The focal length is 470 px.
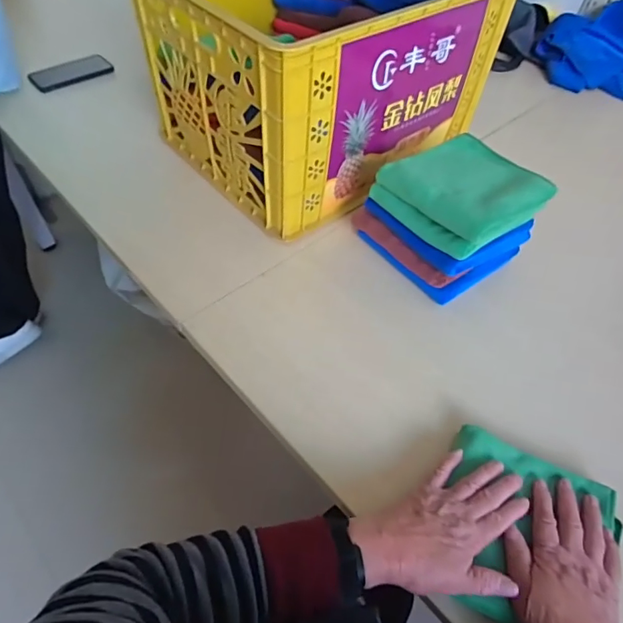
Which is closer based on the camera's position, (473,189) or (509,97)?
(473,189)

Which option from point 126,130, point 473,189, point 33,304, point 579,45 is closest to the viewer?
point 473,189

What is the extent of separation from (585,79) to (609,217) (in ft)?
1.141

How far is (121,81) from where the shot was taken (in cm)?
105.5

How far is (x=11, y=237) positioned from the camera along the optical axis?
1251mm

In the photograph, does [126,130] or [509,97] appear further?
[509,97]

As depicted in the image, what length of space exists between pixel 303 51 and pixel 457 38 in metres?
0.308

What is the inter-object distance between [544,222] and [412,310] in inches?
39.08

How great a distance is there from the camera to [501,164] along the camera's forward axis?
641 millimetres

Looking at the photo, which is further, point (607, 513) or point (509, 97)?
point (509, 97)

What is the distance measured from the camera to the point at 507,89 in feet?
4.201

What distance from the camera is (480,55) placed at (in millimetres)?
759

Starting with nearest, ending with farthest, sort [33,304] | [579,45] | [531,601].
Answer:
[531,601], [579,45], [33,304]

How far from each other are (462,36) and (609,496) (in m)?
0.637

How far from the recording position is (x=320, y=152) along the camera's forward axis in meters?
0.636

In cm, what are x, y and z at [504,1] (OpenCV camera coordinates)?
(29.4, -47.2, 71.4)

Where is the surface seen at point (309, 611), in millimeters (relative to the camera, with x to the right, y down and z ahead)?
(-1, 235, 368)

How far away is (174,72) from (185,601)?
70.0cm

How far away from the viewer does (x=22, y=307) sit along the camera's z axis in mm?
1390

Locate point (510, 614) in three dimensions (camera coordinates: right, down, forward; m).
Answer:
(0.172, 0.262, 0.406)

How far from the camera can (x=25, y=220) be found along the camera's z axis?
5.636ft

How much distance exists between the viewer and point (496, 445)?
51.1 cm

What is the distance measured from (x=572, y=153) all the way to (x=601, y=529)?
1249 mm
